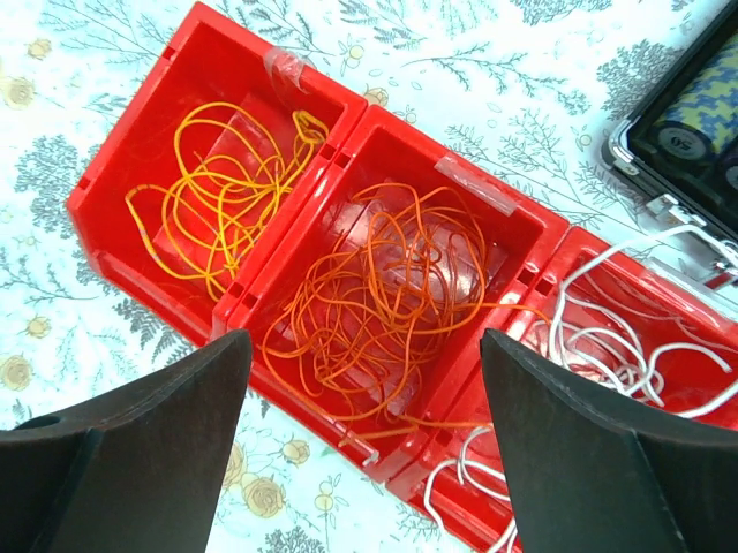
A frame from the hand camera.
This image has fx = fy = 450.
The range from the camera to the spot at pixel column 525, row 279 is 22.2 centimeters.
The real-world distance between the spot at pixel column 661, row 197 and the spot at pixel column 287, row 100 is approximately 22.9 centimeters.
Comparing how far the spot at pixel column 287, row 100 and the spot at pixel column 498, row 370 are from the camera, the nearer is the spot at pixel column 498, row 370.
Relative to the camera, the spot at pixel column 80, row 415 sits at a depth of 7.8 centimeters.
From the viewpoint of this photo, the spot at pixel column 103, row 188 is 26.8 centimeters away.
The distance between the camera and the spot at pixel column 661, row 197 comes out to 26.2 centimeters.
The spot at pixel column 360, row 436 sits 26.0 centimeters from the camera.
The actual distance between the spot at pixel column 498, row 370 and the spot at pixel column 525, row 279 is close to 10.4 centimeters.
